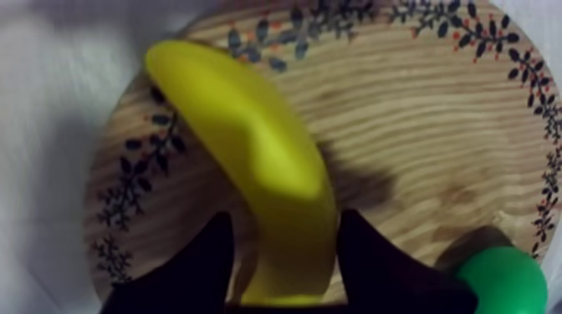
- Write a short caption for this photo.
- A gripper reaches toward a yellow banana on a wooden plate decorated with leaves and red berries.
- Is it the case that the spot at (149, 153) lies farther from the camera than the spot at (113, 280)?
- no
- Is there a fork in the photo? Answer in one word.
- No
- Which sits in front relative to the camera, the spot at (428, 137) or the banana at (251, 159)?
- the banana at (251, 159)
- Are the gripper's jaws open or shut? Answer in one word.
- Open
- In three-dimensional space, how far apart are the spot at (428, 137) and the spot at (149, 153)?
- approximately 13.4 cm
